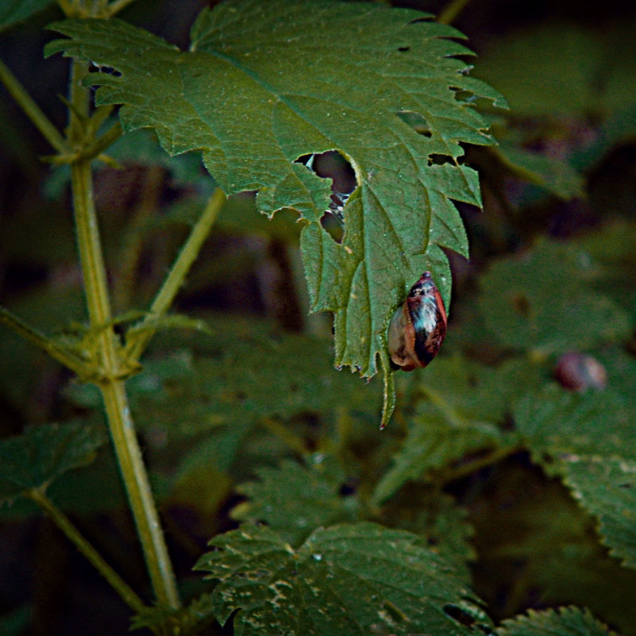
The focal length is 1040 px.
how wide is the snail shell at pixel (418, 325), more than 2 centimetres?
no
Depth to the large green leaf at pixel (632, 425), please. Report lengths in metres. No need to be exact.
0.22 metres
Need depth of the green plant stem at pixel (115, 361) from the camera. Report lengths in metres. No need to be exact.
0.18 metres
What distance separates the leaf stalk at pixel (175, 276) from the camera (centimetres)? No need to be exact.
18 centimetres
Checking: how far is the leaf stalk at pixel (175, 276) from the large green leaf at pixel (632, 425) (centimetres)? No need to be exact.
10 centimetres
